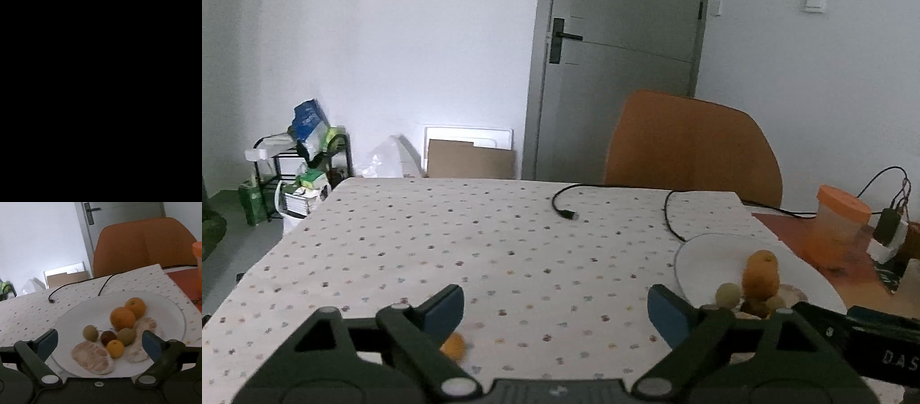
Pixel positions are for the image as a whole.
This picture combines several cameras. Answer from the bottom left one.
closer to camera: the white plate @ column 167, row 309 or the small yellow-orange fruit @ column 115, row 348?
the small yellow-orange fruit
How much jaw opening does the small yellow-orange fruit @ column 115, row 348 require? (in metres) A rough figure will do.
0.02 metres
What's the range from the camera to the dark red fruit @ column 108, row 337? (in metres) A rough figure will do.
0.23 metres
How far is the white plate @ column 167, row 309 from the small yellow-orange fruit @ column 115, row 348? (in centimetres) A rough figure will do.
11 centimetres
